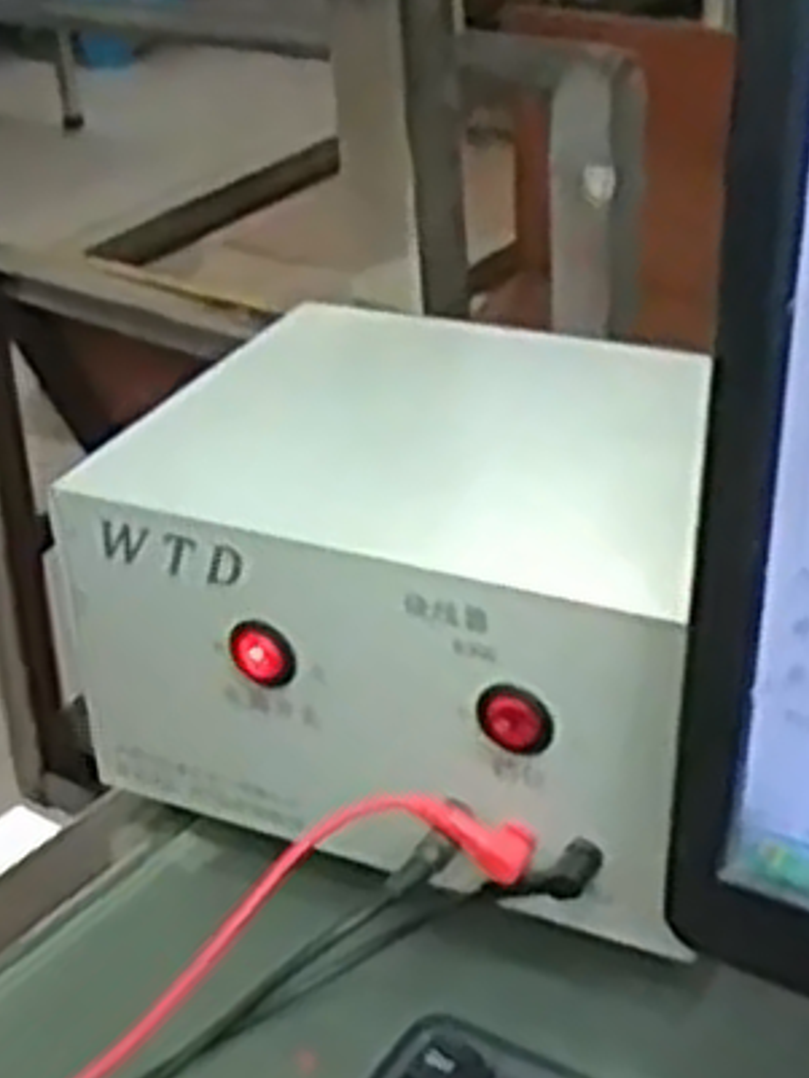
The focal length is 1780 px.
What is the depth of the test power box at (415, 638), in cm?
56.1
